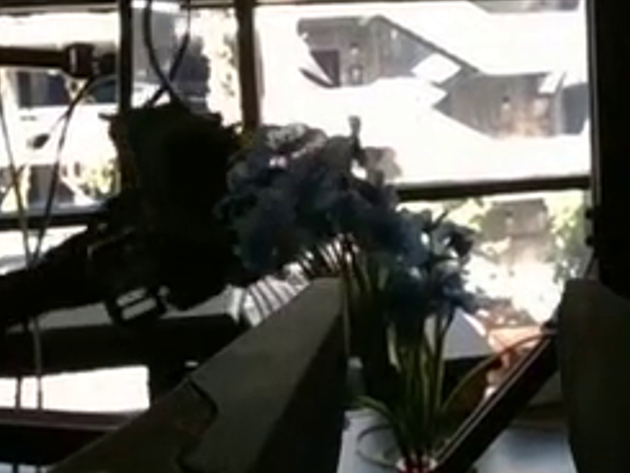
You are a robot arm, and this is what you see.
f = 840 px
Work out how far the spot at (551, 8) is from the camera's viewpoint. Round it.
Around 11 feet.
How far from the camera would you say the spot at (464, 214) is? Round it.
Around 11 feet.
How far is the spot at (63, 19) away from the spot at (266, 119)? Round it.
Around 3 feet.
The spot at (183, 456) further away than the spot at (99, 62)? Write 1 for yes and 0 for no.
0
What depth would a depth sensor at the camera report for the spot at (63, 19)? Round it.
Around 10 feet.
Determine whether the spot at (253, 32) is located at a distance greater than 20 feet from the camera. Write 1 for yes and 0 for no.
0
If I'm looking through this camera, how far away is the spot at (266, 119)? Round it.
Around 11 feet.
